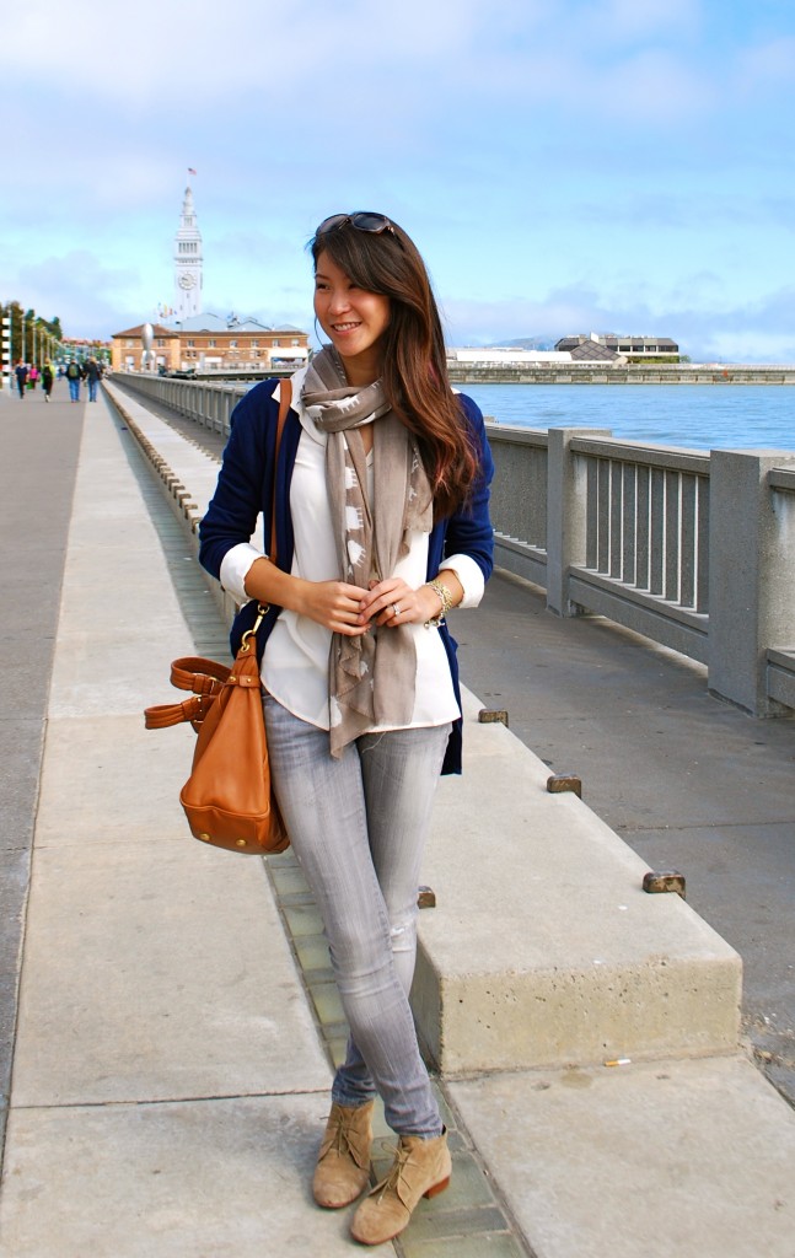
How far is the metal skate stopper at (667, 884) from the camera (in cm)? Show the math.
Opposite edges: (642, 880), (686, 886)
Actual span ≈ 11.1 cm
Apparent span = sqrt((686 - 642)^2 + (886 - 880)^2) = 44 px
Focal length ≈ 1560 px
Distance from the camera = focal length * actual span / apparent span = 1560 * 11.1 / 44 = 393.5 cm
